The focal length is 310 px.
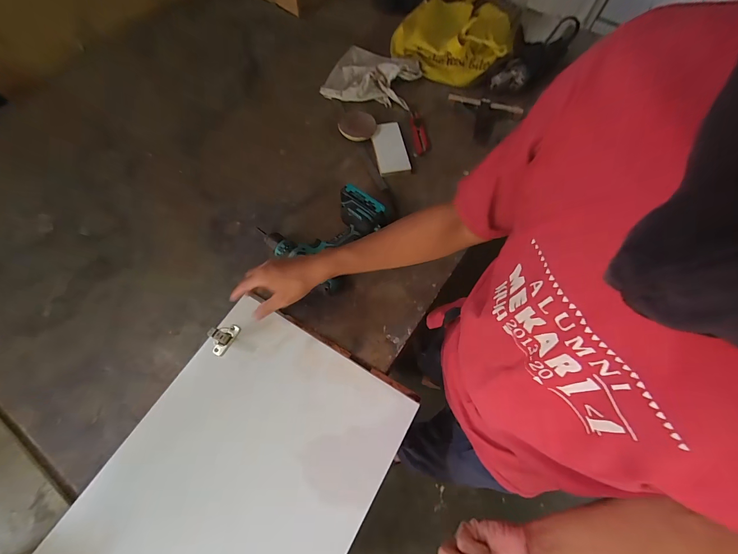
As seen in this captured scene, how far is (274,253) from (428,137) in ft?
1.732

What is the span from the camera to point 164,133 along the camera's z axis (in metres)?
0.785

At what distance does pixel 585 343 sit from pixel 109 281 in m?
0.796

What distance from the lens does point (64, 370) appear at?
561mm

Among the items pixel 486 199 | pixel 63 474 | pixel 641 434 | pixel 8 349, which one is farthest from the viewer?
pixel 8 349

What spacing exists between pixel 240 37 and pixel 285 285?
952 millimetres

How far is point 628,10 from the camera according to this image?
3.788 feet

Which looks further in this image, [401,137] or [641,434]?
[401,137]

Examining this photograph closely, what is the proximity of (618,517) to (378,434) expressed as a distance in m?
0.317

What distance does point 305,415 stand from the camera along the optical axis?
541 mm

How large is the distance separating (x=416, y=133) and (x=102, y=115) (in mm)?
833

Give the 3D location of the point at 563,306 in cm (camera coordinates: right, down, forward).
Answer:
(15.4, 2.3, 24.5)

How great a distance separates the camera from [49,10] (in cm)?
82.6

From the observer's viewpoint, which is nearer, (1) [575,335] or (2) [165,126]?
(1) [575,335]

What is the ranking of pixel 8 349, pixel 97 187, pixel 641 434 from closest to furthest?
1. pixel 641 434
2. pixel 8 349
3. pixel 97 187

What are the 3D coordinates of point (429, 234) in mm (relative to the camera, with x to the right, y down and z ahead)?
(90, -63, 460)

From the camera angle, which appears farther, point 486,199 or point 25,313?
point 25,313

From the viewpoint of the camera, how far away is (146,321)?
61.4cm

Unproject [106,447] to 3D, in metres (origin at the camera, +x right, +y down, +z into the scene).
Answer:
(-0.436, 0.284, 0.517)

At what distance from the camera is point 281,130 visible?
768 mm

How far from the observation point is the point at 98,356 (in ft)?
1.898

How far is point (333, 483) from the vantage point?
513 millimetres

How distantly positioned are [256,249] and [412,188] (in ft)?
1.282
